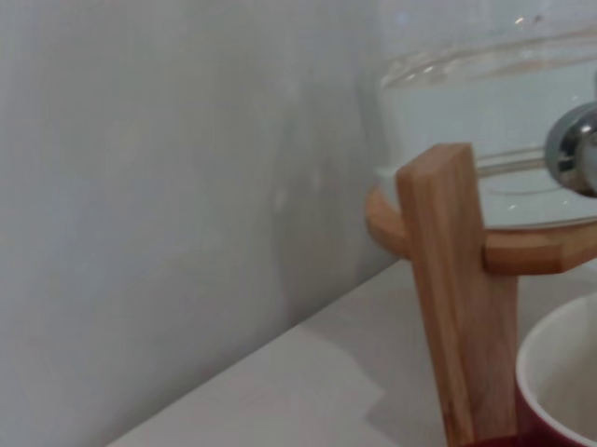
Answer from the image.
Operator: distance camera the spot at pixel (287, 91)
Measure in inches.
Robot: 16.3 in
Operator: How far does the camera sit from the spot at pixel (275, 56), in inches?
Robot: 15.8 in
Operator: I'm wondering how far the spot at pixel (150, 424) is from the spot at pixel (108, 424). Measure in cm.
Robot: 2.9 cm
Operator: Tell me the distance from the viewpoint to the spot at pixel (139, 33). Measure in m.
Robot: 0.329 m
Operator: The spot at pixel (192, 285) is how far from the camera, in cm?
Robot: 38.8 cm
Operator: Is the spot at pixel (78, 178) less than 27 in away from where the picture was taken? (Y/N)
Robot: Y
